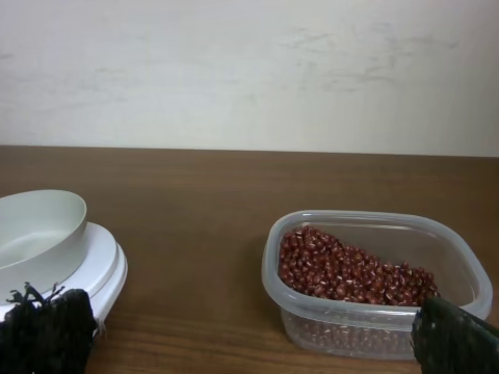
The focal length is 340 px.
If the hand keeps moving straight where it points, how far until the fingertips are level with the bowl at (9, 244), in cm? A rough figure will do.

20

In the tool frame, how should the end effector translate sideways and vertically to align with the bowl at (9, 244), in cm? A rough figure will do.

25 left; 12 down

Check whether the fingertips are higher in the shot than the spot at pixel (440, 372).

yes

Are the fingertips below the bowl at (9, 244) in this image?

yes

